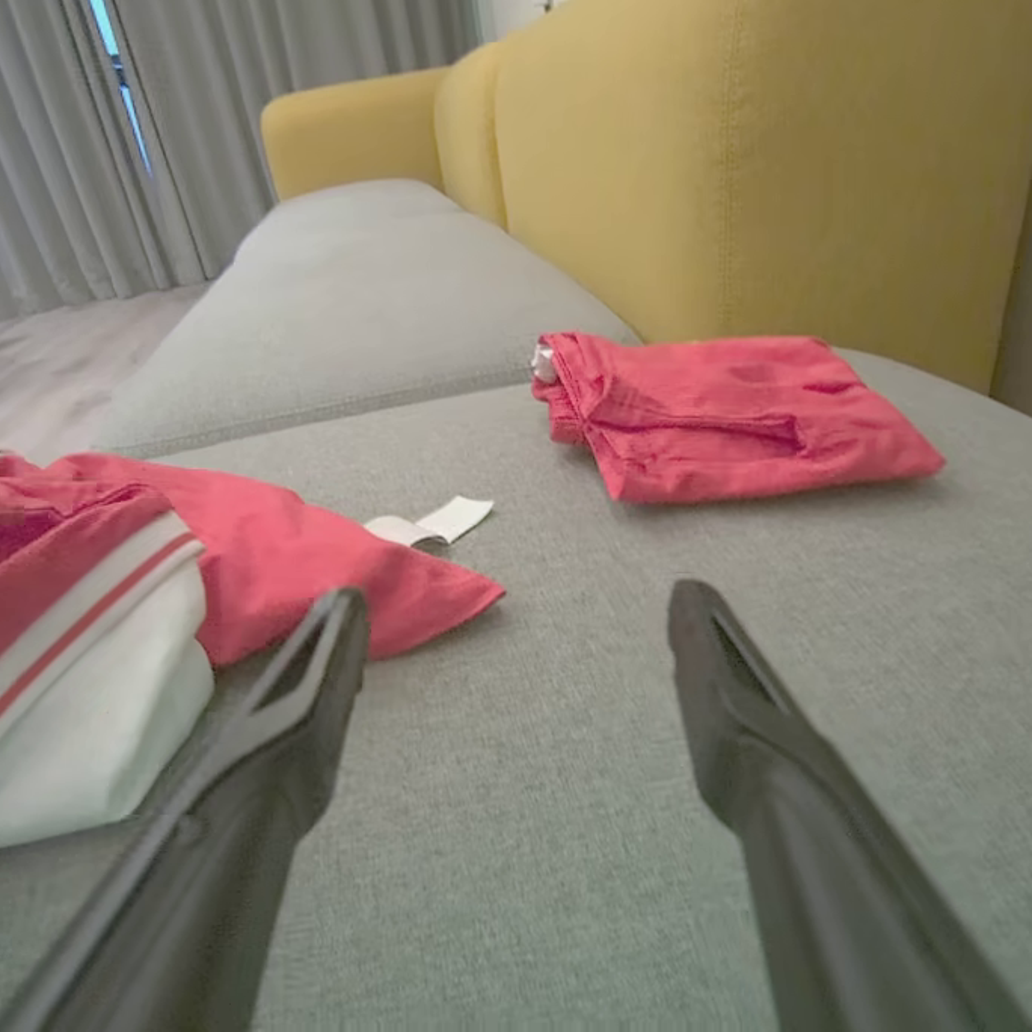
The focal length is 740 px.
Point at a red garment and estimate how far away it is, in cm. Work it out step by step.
Pixel: (724, 418)
Edges: (549, 417), (908, 422)
Size in the image = sqrt((908 - 549)^2 + (422 - 417)^2) = 359 px
Physical size: about 16.3 cm
Distance = focal length * physical size / size in the image = 740 * 16.3 / 359 = 33.6 cm
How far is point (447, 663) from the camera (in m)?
0.26
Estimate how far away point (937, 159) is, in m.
0.60
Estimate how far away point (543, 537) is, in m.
0.32
